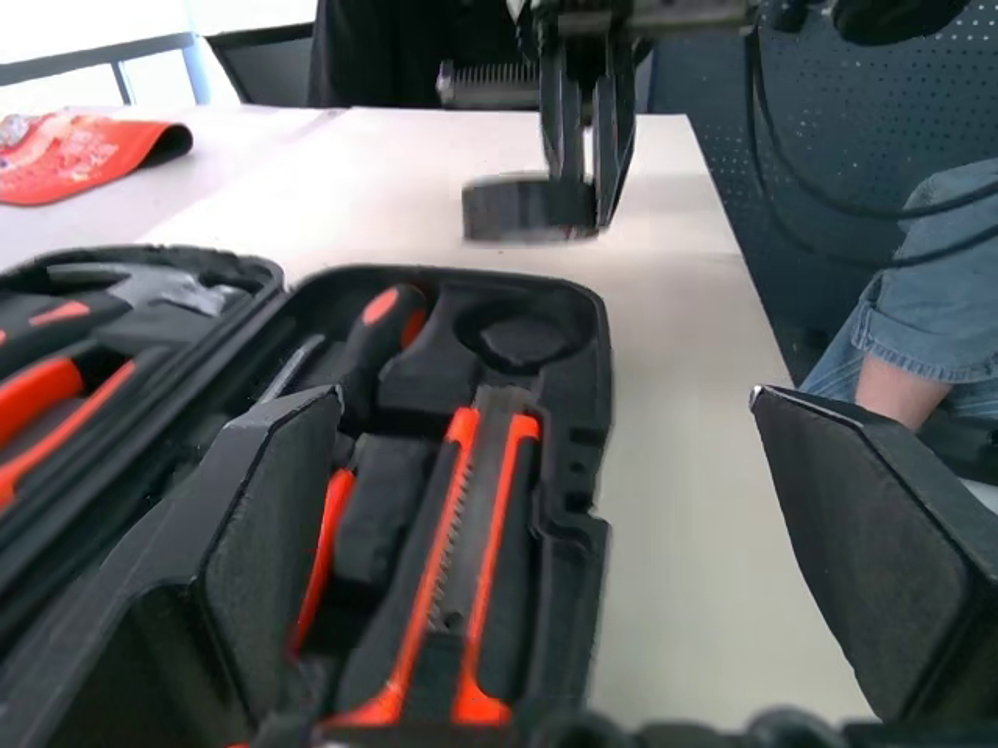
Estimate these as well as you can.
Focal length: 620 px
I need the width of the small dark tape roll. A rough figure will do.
22 millimeters
